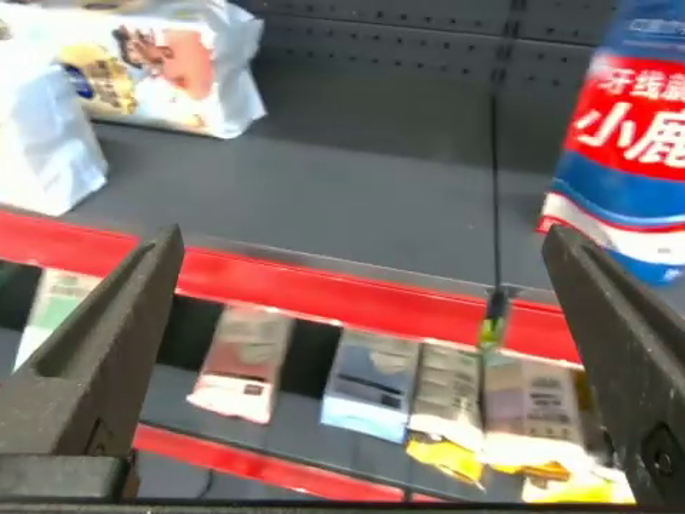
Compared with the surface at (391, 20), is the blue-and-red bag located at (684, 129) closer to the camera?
Yes.
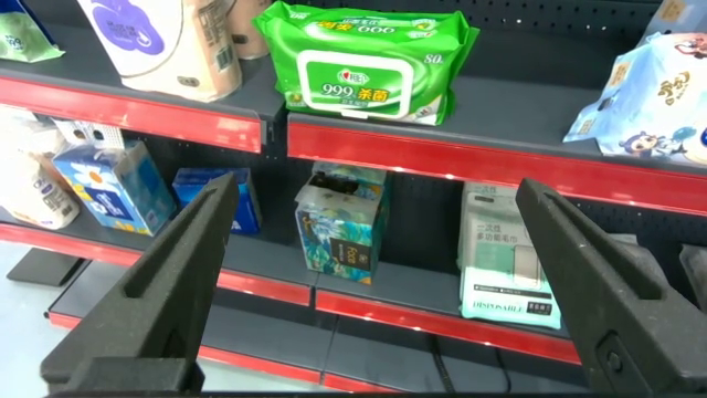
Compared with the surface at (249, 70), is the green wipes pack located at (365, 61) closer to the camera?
Yes.
